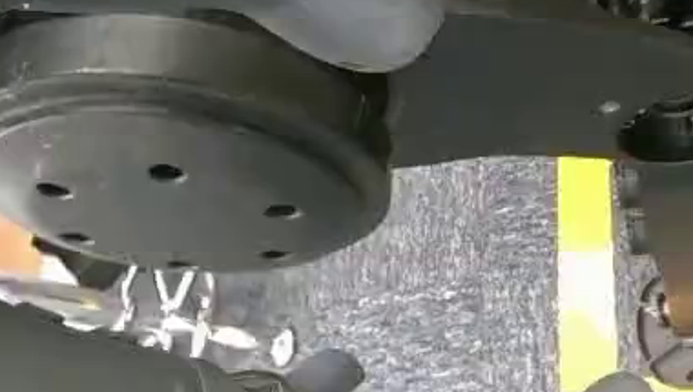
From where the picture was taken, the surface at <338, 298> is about 115.1 cm away.
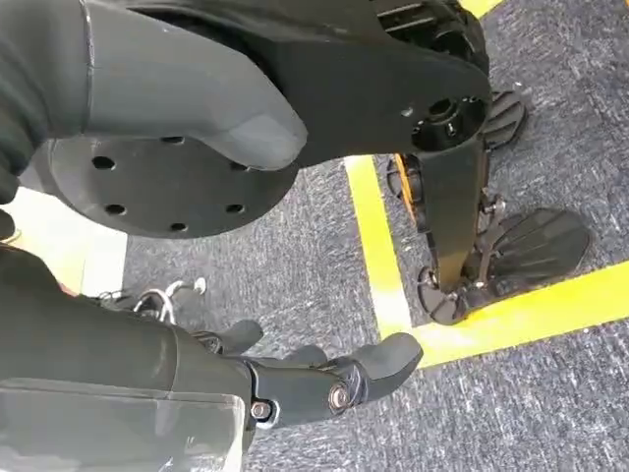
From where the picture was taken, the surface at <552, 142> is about 67.6 cm away.
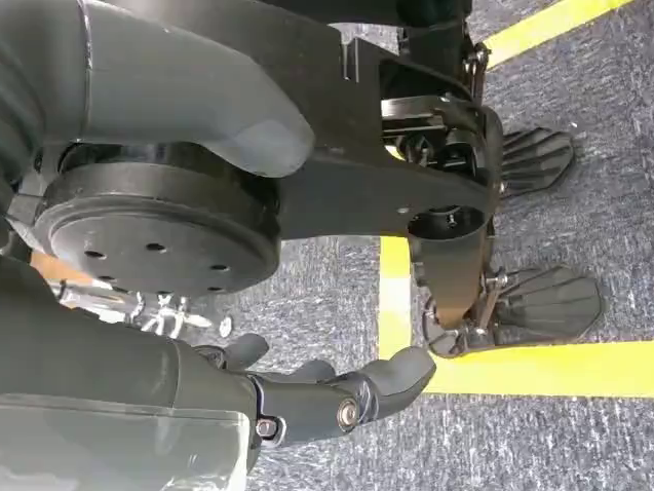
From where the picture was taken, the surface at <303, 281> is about 104.9 cm away.
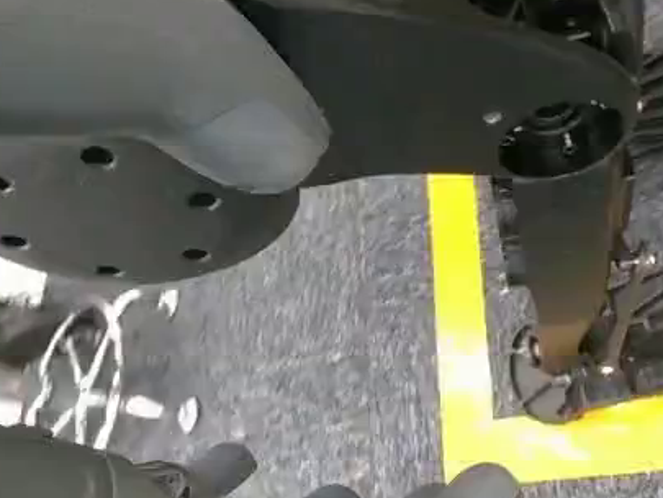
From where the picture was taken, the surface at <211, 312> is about 121.5 cm away.
